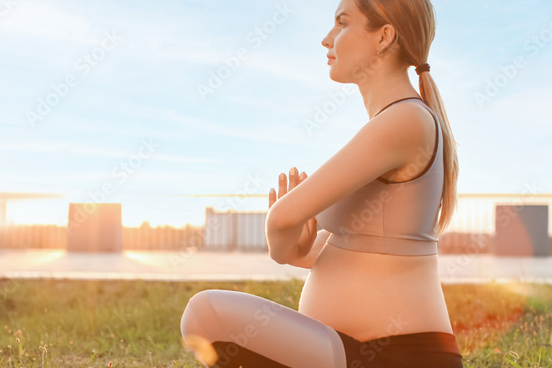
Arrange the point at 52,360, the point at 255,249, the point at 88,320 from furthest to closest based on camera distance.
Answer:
the point at 255,249 > the point at 88,320 > the point at 52,360

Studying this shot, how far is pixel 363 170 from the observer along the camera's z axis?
2.02 meters

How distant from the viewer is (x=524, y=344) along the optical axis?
4.29m

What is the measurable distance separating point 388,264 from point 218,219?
13608 mm

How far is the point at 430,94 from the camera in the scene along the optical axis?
237 cm

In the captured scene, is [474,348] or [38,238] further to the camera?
[38,238]

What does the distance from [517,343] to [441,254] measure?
10.8 meters

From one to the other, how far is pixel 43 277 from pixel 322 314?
6.55 metres

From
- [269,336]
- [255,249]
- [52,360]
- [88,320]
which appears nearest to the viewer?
[269,336]

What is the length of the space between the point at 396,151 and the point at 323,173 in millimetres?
281

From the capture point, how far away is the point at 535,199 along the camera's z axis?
14392mm

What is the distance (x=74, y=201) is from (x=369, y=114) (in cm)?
1349

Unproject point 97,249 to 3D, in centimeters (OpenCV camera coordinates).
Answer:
(-466, 171, 1537)

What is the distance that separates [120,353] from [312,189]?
3137mm

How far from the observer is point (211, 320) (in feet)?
6.89

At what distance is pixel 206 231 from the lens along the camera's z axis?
15.8m

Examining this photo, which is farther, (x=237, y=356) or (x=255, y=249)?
(x=255, y=249)

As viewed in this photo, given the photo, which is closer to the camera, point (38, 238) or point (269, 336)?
point (269, 336)

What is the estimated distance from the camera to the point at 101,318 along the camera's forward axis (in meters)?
5.44

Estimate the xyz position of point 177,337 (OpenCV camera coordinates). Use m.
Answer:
(-0.85, 1.32, 4.98)

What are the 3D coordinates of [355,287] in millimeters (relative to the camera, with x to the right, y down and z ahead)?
(303, 393, 2191)

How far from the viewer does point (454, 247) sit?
15.3 m

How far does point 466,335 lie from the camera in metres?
4.92
